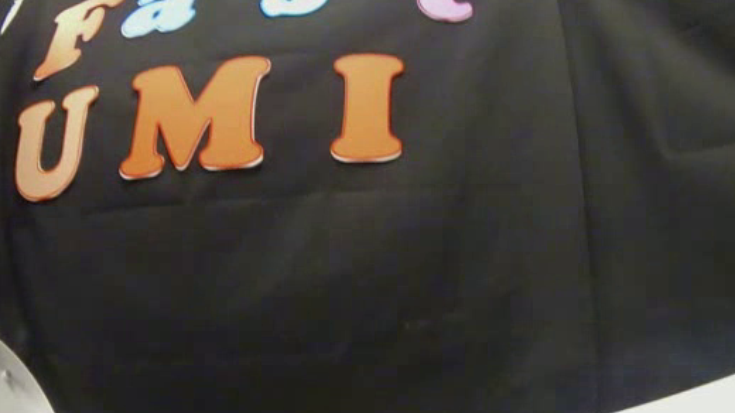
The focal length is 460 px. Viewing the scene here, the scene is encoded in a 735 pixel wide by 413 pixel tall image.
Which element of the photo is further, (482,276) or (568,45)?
(568,45)

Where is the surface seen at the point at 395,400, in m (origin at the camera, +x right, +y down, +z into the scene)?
(0.043, 0.525, 1.019)

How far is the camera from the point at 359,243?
1.099 meters

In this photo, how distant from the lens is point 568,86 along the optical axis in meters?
1.207

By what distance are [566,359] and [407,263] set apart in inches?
19.51

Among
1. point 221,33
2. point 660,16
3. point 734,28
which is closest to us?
point 734,28

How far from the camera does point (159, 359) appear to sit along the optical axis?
1042mm

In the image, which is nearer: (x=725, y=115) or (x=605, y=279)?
(x=725, y=115)

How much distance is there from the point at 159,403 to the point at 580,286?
3.815 ft

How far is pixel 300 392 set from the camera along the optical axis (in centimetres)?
102.6

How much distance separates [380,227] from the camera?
1109 mm

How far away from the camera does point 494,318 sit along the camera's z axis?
105.8 cm

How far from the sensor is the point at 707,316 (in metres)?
0.779

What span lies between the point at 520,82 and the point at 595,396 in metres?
1.016

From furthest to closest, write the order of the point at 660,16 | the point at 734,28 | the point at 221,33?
the point at 221,33, the point at 660,16, the point at 734,28

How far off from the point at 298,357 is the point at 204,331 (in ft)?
0.820

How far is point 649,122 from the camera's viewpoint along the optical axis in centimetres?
100.9

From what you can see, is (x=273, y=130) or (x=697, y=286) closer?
(x=697, y=286)

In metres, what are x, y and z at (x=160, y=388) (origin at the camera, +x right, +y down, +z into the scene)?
(-0.573, 0.477, 1.028)

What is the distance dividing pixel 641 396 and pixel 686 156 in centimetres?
71.7

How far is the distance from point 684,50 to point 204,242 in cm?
130.7

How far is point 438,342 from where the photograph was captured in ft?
3.436

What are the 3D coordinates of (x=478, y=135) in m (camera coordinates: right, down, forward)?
(0.274, -0.215, 1.162)
